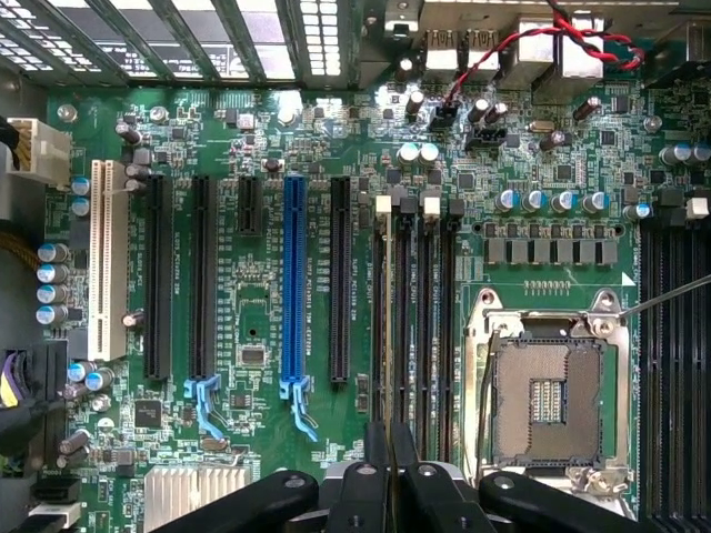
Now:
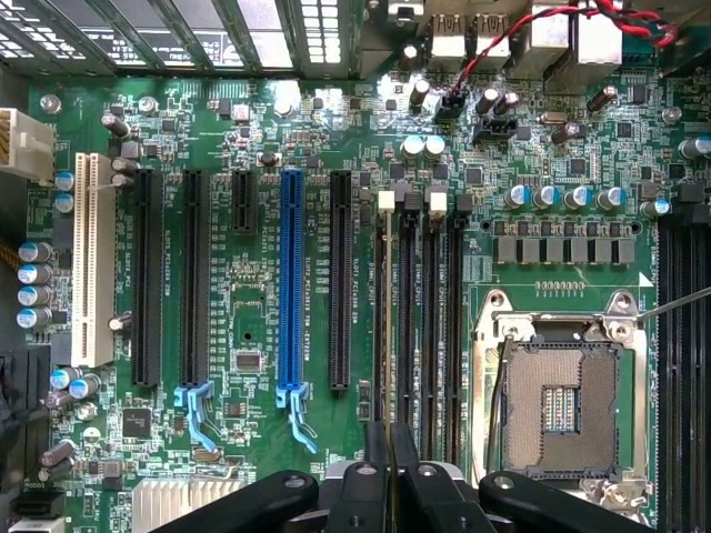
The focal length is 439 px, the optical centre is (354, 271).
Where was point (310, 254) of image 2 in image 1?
[312, 255]
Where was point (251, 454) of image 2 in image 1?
[256, 443]
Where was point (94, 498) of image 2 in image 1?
[108, 484]
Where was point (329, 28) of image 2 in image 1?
[329, 44]
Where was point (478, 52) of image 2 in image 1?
[469, 65]
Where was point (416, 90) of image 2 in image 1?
[411, 100]
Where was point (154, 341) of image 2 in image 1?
[165, 337]
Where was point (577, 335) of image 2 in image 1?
[563, 332]
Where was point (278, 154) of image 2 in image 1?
[281, 161]
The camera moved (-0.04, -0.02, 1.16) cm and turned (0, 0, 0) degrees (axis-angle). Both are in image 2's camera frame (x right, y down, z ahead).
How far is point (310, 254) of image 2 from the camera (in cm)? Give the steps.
In image 1: (312, 255)
Lens distortion: small
Corrected for the turn = (312, 255) rotated by (0, 0, 0) degrees = (312, 255)
Parallax in x = 312 - 310 = 2 px, too small to triangulate
Depth by eye ≈ 19.0 cm
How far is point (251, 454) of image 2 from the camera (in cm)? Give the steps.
In image 1: (256, 443)
Lens distortion: small
Corrected for the turn = (256, 443) rotated by (0, 0, 0) degrees = (256, 443)
Parallax in y = 443 - 454 = -11 px
Pixels from centre = 443 - 271 = 172 px
Depth = (focal length × move down - pixels from centre × move ahead) / parallax = (439 × (-0.02) - 172 × 1.16) / (-11) = (-8.78 - 199.52) / (-11) = -208.3 / (-11) = 18.9 cm
